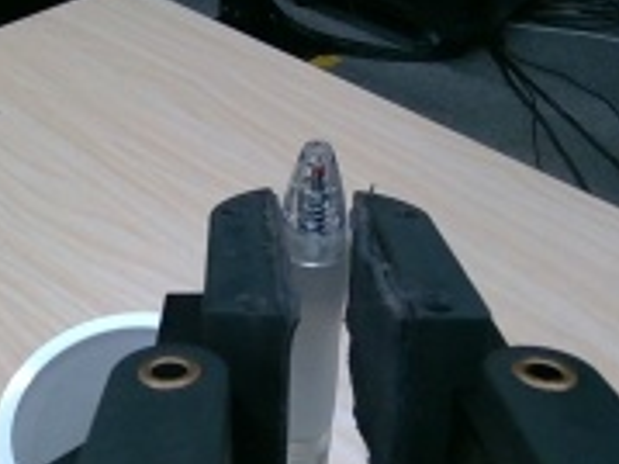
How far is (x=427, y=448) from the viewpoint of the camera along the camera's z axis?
0.255 ft

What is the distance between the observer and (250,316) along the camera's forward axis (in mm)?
74

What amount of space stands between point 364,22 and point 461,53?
10.49 inches

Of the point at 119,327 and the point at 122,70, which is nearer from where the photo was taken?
the point at 119,327

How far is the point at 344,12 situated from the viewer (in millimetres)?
2000

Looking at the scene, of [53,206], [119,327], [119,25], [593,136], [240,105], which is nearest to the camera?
[119,327]

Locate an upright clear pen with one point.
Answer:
(309, 309)

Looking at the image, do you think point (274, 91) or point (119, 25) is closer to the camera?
point (274, 91)

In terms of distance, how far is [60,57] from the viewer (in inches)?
23.00

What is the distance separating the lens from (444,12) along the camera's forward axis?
1.825 metres

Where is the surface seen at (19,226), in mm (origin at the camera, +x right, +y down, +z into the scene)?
(-174, -3, 436)

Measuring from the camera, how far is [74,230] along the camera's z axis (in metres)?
0.436

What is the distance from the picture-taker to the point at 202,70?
1.910 feet

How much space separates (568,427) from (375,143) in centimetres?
46.7

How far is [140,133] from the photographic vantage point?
51.4 centimetres

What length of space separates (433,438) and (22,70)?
562mm

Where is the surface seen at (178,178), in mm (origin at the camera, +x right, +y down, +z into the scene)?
(-86, -35, 480)
